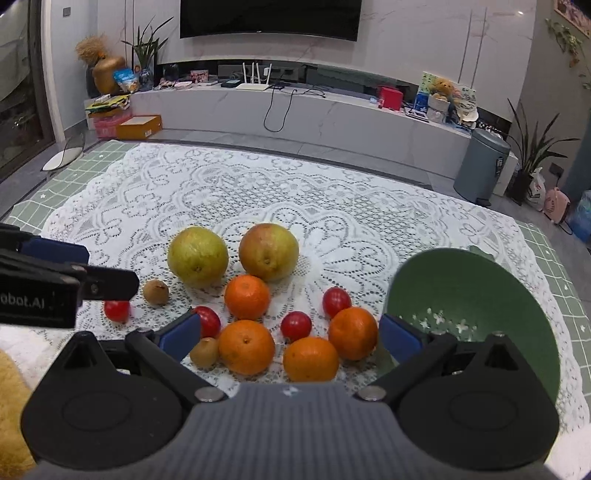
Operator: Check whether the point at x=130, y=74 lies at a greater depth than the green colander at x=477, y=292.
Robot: yes
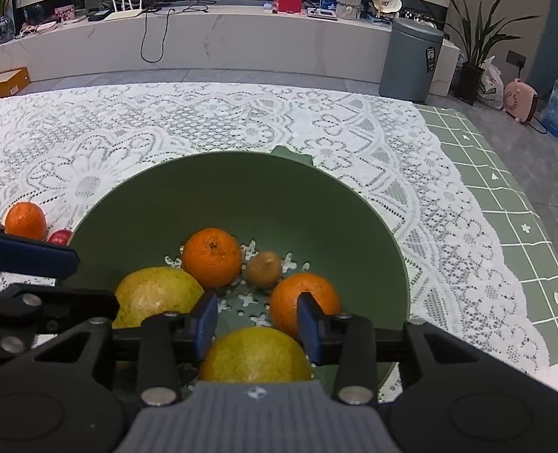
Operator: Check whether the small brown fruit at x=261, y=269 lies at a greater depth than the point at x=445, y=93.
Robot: no
